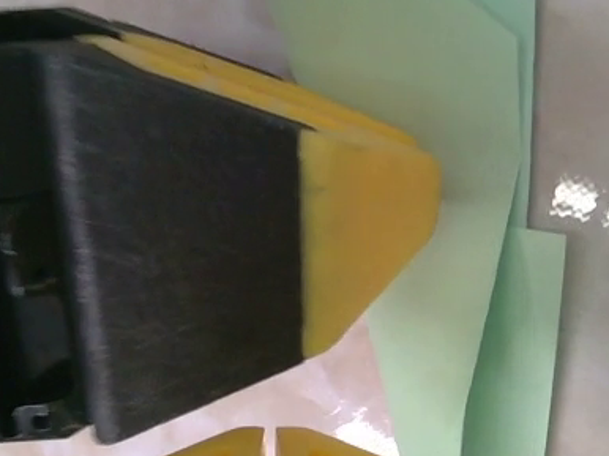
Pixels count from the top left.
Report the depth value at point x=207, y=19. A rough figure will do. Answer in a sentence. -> The estimated depth of point x=207, y=19 from the camera is 7 inches.
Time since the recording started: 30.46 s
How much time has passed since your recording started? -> 30.46 s
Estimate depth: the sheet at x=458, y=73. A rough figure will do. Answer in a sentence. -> The sheet at x=458, y=73 has a depth from the camera of 5 inches.
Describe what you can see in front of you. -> A black object with a yellow, tapered end reaches in from the left side of the view. Its tip is over pale green pieces that look like paper, lying on a light, shiny surface. Two small yellow tips show at the bottom edge.
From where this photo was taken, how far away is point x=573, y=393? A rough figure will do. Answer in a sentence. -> From where the picture was taken, point x=573, y=393 is about 4 inches away.
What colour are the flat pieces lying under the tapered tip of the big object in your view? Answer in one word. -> Green
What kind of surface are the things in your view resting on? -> A pale, glossy surface
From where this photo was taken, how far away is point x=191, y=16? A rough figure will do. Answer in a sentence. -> Point x=191, y=16 appears at a camera distance of 7 inches.
